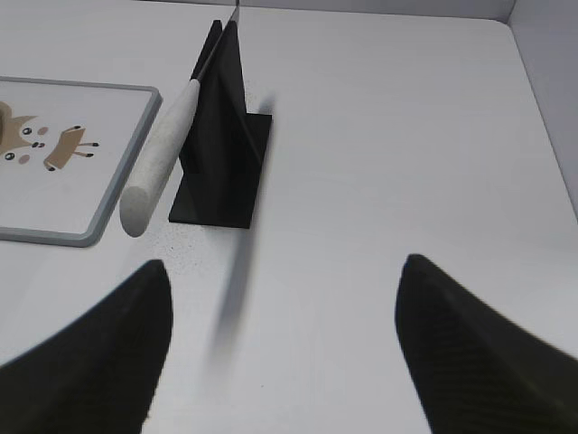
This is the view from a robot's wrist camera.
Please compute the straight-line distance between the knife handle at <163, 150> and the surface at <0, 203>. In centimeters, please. 25.2 cm
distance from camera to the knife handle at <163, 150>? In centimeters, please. 27.6 cm
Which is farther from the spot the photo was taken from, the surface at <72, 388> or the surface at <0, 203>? The surface at <0, 203>
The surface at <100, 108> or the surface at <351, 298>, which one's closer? The surface at <351, 298>
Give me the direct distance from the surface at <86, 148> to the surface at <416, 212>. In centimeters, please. 34.5 cm
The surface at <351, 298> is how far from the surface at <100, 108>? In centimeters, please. 35.6 cm
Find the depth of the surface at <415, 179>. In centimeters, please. 44.7 cm
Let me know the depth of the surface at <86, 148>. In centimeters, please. 47.0 cm
